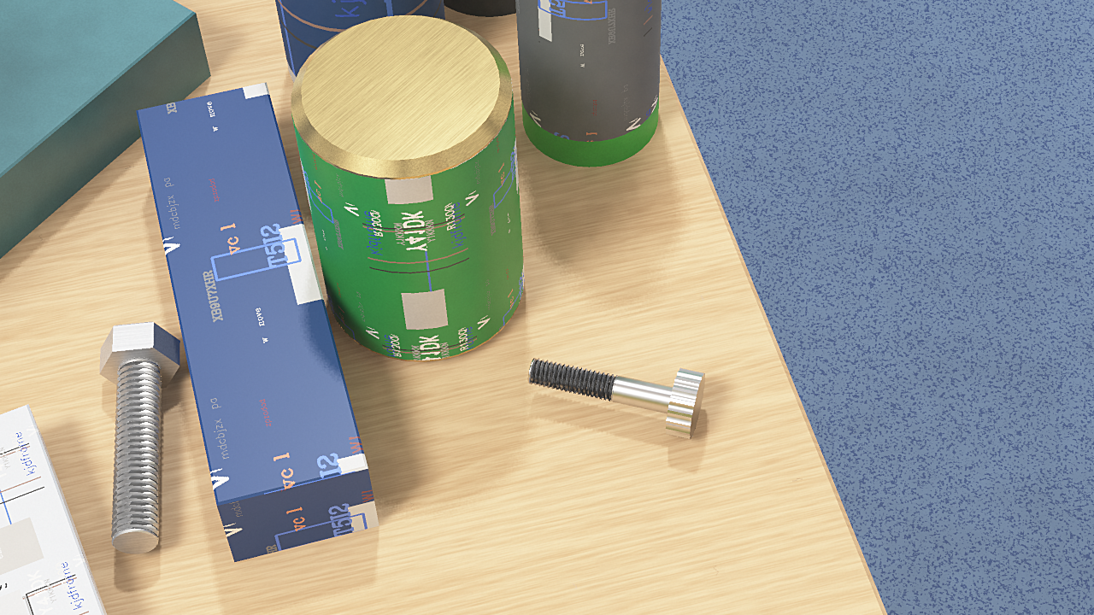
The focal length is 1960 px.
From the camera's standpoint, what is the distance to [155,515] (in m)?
0.663

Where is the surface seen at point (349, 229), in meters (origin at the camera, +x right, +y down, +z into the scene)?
(-0.066, -0.026, 0.659)

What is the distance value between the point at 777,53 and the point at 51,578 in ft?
4.347

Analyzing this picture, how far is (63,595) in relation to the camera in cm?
63.3

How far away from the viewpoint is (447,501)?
2.230 feet

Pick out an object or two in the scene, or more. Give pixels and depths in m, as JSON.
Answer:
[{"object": "can", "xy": [413, 184], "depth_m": 0.633}, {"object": "box", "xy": [255, 325], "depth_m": 0.680}]

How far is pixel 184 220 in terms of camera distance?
710mm

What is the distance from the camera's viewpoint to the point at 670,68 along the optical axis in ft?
6.083

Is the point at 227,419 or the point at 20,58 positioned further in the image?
the point at 20,58

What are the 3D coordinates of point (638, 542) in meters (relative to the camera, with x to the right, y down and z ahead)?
(0.031, 0.080, 0.668)

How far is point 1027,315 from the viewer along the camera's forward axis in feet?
5.468

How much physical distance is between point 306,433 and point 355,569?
5.1 cm

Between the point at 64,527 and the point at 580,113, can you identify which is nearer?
the point at 64,527

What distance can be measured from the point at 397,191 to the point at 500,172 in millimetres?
40

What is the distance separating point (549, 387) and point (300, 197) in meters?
0.139

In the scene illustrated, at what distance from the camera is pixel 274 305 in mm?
685

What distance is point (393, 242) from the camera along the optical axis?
0.656m

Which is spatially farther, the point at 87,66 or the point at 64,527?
the point at 87,66
